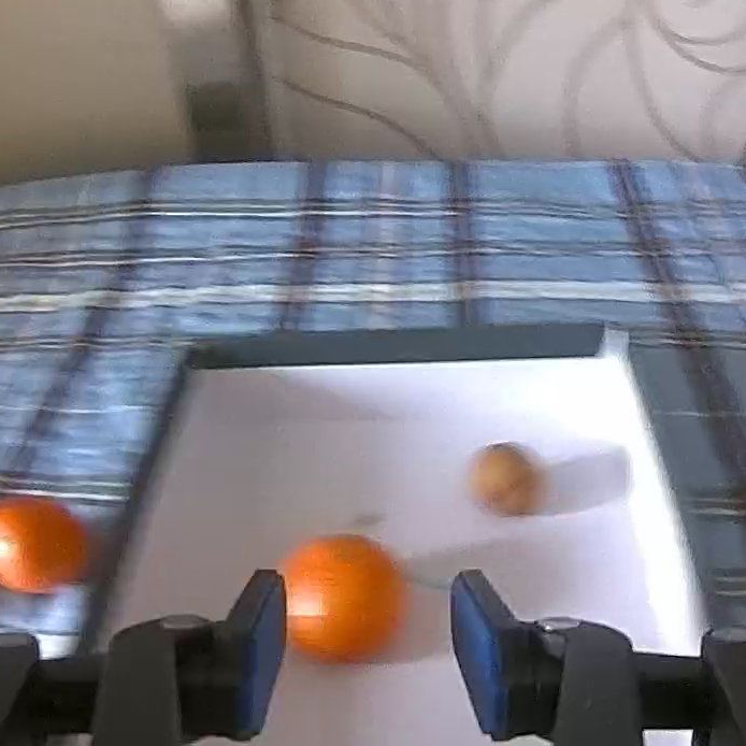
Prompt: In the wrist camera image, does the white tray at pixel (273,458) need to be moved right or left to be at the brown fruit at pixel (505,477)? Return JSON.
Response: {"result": "right"}

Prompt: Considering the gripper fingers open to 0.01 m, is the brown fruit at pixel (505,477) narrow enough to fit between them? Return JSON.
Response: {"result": false}

